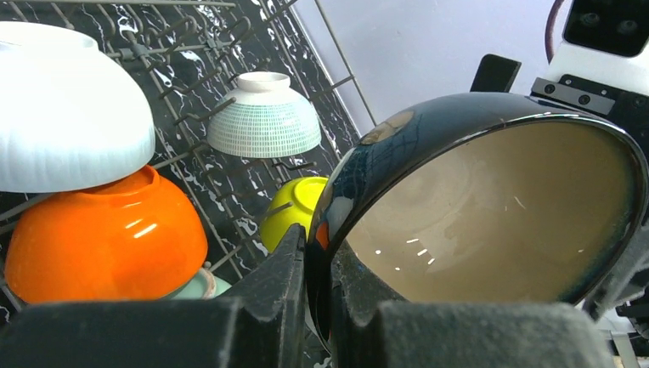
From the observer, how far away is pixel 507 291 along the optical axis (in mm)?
168

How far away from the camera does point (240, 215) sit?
446mm

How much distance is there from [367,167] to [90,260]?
0.566ft

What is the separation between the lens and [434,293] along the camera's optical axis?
0.171 metres

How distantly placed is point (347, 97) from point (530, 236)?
68.0 cm

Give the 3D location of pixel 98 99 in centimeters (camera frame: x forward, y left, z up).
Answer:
(20.4, 12.7, 4.8)

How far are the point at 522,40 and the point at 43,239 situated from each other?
2.424 feet

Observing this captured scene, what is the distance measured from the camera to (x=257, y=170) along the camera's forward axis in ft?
1.626

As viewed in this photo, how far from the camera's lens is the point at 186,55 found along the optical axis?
457 mm

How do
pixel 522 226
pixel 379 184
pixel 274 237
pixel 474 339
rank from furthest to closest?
1. pixel 274 237
2. pixel 522 226
3. pixel 379 184
4. pixel 474 339

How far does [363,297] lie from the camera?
77 mm

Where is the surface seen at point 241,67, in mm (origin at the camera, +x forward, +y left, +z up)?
(538, 121, 170)

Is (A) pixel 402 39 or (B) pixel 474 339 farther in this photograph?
(A) pixel 402 39

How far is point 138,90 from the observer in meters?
0.235

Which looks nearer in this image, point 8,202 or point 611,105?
point 611,105

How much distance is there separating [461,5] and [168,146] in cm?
57.0

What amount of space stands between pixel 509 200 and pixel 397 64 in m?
0.645

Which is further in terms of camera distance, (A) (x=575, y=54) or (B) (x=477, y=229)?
(A) (x=575, y=54)

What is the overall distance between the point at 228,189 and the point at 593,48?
0.369m

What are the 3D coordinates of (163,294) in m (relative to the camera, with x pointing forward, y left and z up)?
(0.216, 0.096, -0.066)

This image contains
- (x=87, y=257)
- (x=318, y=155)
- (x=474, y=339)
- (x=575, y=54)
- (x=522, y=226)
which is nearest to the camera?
(x=474, y=339)

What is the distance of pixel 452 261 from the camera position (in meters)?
0.170

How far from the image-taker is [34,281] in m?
0.193
